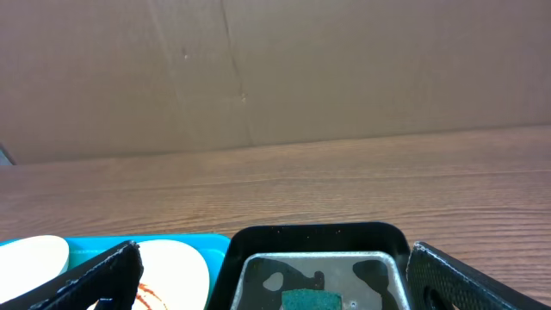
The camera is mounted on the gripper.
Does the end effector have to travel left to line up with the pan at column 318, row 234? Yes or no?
no
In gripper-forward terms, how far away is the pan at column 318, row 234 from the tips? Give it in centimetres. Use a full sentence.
Looking down the gripper's axis, the fingertips are behind the pan at column 318, row 234 by 18.2 cm.
